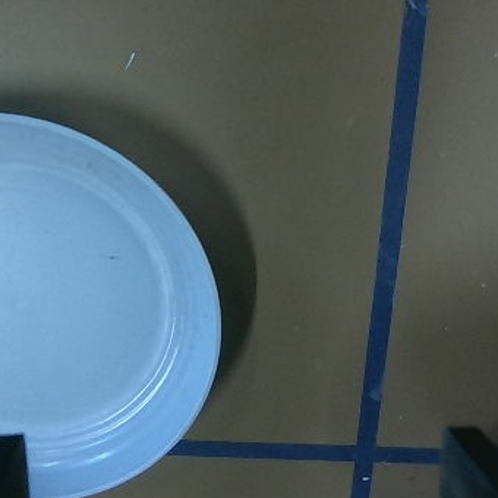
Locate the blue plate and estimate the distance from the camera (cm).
(2, 305), 33 centimeters
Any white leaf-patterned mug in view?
No
